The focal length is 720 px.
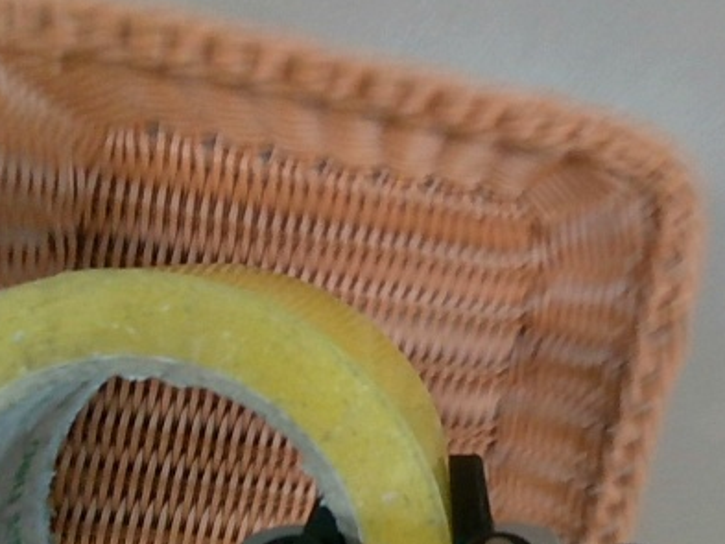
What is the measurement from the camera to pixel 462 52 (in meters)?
0.27

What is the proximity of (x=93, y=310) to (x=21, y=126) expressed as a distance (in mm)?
144

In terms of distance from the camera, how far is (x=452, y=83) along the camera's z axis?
0.699 feet

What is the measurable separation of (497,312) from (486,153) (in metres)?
0.07

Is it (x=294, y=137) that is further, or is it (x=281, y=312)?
(x=294, y=137)

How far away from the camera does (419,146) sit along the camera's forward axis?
24.9cm

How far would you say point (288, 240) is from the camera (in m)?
0.27

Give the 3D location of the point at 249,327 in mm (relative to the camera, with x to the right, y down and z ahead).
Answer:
(-18, 9, 122)

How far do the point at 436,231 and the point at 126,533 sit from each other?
162 mm

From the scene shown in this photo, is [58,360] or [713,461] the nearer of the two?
[58,360]

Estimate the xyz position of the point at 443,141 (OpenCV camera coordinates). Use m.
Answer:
(0.028, -0.045, 0.242)

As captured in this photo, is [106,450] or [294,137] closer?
[294,137]

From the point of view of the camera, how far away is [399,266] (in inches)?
10.82

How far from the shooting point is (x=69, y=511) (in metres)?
0.28

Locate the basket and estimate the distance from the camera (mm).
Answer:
(415,214), 272 mm

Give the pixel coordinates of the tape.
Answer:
[231, 345]

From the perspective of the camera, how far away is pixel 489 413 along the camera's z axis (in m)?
0.28

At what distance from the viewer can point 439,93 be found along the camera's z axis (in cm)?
21.5

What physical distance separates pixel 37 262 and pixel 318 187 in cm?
10.0
